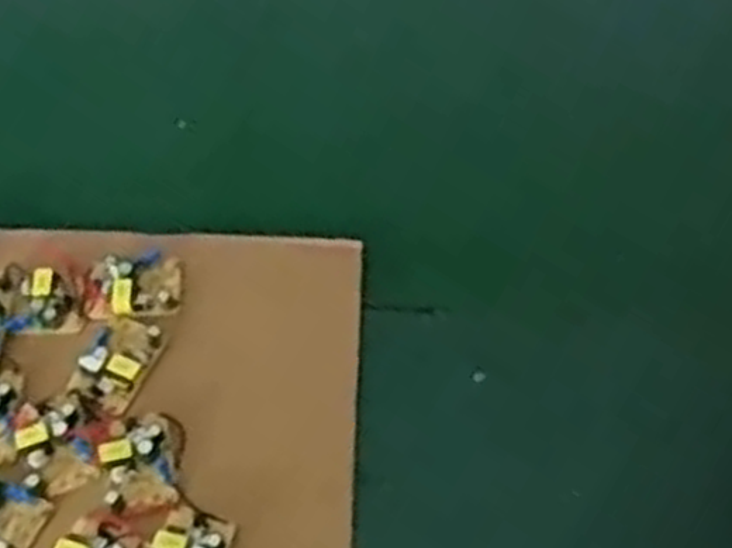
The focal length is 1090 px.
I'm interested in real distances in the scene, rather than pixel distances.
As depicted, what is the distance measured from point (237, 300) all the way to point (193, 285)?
2.7cm

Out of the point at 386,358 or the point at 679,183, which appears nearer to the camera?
the point at 386,358

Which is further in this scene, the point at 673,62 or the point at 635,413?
the point at 673,62

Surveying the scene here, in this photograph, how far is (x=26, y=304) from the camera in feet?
2.002

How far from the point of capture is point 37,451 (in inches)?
22.34

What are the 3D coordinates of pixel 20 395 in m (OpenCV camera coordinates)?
(-0.182, 0.064, 0.588)

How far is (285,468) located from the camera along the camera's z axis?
1.889 ft

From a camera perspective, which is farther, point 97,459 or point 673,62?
point 673,62

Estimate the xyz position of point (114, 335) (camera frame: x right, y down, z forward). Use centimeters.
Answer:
(-13.7, 3.4, 60.3)

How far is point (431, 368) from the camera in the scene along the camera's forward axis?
1.970 ft

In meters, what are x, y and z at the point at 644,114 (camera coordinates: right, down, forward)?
(0.208, -0.119, 0.807)

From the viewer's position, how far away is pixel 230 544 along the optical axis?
0.552 meters

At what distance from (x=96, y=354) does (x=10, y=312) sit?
5.5cm

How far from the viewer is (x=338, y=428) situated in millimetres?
586

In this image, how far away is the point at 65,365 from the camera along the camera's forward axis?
0.599 meters

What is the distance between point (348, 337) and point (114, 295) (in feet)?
0.431

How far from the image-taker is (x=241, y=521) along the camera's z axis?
560mm

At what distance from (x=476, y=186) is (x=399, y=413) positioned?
27.0 centimetres

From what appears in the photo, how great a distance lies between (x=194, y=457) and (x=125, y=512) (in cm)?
4.4

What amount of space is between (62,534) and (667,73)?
52.7 centimetres

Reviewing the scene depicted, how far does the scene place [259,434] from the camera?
1.915 feet
